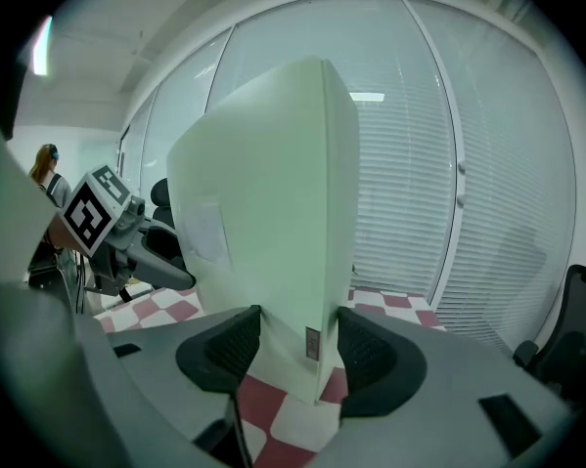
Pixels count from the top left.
farther from camera: pixel (374,225) than pixel (295,251)?
=> Yes
farther from camera: pixel (417,305) than pixel (163,273)?
=> Yes
farther from camera: pixel (372,191) than pixel (233,314)?
=> Yes
Range to the box near (267,210)?
=> ~80 millimetres
Depth of pixel (238,131) from the viewer?
=> ~77 millimetres
